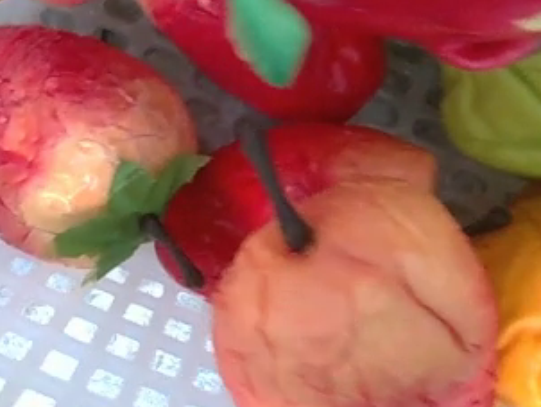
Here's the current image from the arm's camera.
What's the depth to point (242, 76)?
Around 0.163 meters.
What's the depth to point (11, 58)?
Around 0.159 meters.
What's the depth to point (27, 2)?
Around 0.178 meters.
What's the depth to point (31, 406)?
Around 0.132 meters.
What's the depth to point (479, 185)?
Around 0.198 meters.
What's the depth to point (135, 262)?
Around 0.189 meters.
